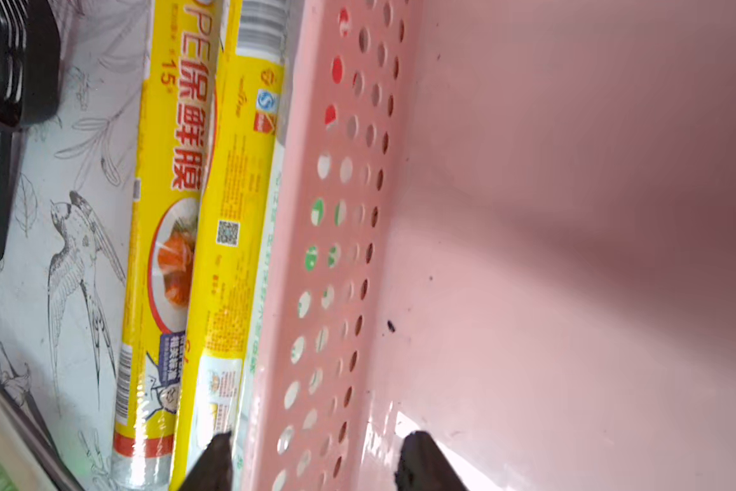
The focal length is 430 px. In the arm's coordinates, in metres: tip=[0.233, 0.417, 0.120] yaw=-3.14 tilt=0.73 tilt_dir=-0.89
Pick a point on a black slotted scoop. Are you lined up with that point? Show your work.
Black slotted scoop: at (11, 45)
Going straight down, the gripper lands at: (437, 360)
Offset right in the image ≈ -0.303 m
Offset up in the image ≈ 0.183 m
Image right, in the arm's axes = (cos(yaw), sin(yaw)) = (cos(-3.14), sin(-3.14)) = (-1.000, -0.002)
Image up, in the arm's axes = (-sin(yaw), cos(yaw)) = (0.002, -1.000)
Move = offset right × image right + offset up × image up = -0.303 × (-1.000, -0.002) + 0.183 × (0.002, -1.000) = (0.303, -0.182) m
Target = tip + move = (0.233, 0.417) + (0.303, -0.182) = (0.536, 0.235) m
Distance to move = √(0.303² + (-0.182)²) = 0.353 m
Lined up (within 0.02 m)? 0.353 ≥ 0.02, so no
